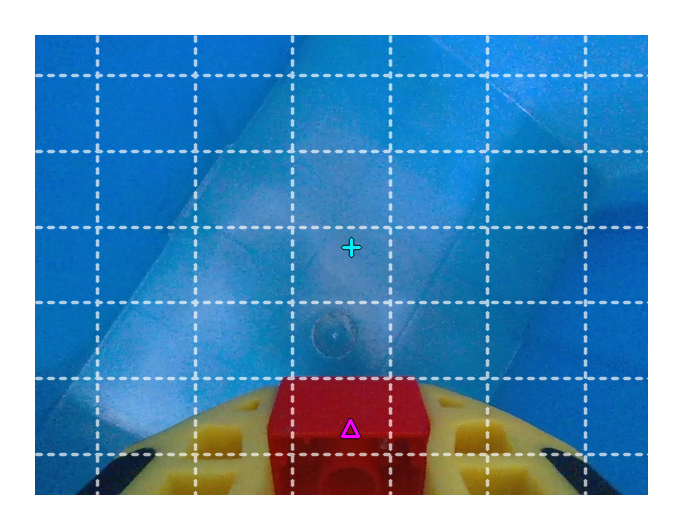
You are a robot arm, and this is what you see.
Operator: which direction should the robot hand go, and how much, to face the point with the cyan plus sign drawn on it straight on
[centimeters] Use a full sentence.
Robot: The end effector points straight at the point with the cyan plus sign drawn on it after shifting 0.2 cm to the right and 2.2 cm up.
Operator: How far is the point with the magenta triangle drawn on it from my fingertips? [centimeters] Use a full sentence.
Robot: Distance from the claw tips to the point with the magenta triangle drawn on it is estimated at 3.1 cm.
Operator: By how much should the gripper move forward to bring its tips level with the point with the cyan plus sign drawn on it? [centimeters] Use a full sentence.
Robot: The forward distance from the fingertips along the gripper's pointing direction to the point with the cyan plus sign drawn on it is 5.0 cm.
